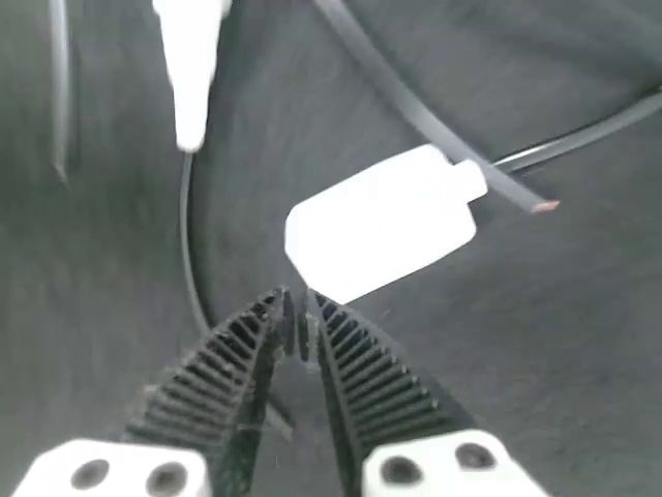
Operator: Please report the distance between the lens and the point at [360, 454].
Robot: ~81 millimetres
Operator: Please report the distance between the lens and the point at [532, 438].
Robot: ~204 millimetres
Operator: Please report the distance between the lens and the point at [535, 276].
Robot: ~169 millimetres
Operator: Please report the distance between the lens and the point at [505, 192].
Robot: ~154 millimetres
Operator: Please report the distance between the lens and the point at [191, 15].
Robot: ~117 millimetres
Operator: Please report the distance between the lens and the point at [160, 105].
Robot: ~139 millimetres
